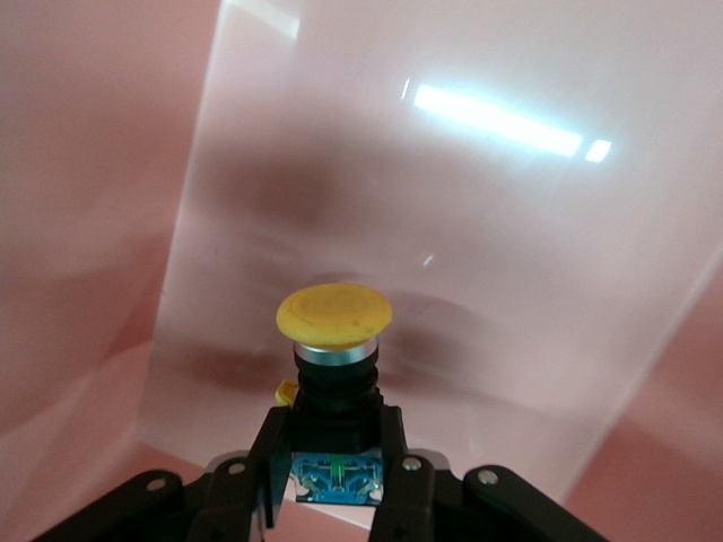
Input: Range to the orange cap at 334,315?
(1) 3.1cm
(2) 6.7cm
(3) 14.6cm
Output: 3
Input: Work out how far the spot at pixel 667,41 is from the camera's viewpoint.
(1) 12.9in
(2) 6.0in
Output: 2
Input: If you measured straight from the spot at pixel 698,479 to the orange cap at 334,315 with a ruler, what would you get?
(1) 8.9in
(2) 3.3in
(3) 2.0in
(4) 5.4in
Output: 4
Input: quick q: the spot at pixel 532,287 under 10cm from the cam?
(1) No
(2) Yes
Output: 1
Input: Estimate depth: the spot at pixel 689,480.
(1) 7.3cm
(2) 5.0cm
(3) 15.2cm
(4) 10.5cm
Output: 3
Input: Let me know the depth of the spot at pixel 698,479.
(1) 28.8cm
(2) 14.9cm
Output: 2
